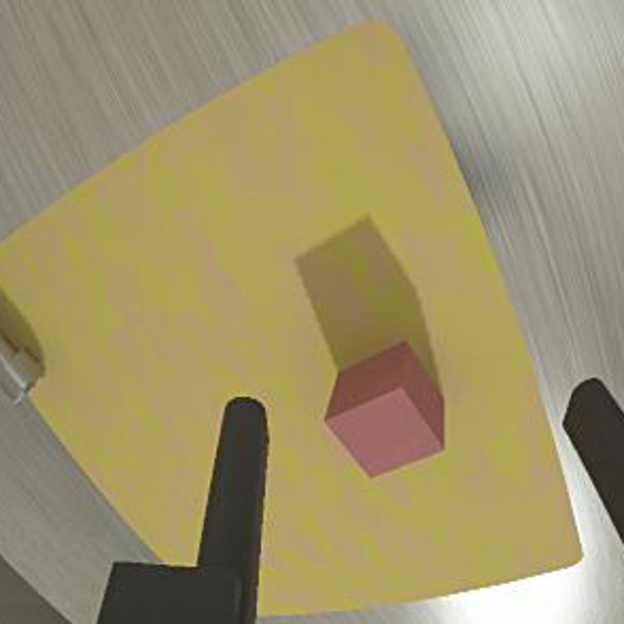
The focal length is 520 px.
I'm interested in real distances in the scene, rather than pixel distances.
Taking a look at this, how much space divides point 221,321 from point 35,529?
31.9cm

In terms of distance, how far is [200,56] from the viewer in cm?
19.4

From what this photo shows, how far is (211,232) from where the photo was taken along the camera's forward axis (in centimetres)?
22.9

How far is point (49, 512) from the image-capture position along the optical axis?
37.3cm

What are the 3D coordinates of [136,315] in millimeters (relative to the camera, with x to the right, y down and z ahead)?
(-91, 2, 259)

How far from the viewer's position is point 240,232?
0.742 ft

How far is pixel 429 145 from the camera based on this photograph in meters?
0.193

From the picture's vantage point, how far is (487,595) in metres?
0.310

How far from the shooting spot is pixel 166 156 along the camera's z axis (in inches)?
8.54

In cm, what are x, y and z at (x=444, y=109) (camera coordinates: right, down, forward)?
(5.1, -7.8, 18.5)

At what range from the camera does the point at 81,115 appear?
8.50 inches
